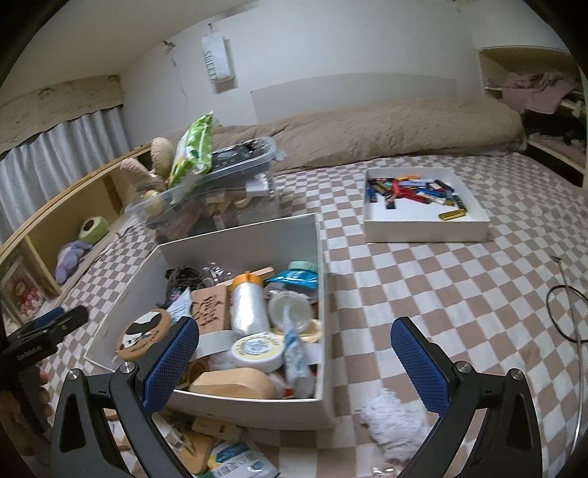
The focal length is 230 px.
Query: Which of the spot at (219, 65) and the spot at (223, 256) is at the front, depth-wise?
Result: Should be the spot at (223, 256).
Query: Tell me whether the spot at (102, 264) is closer to the camera than the spot at (289, 398). Return a boolean.
Result: False
Query: Say which is more distant from the camera: the spot at (222, 429) or the spot at (151, 104).
Result: The spot at (151, 104) is farther.
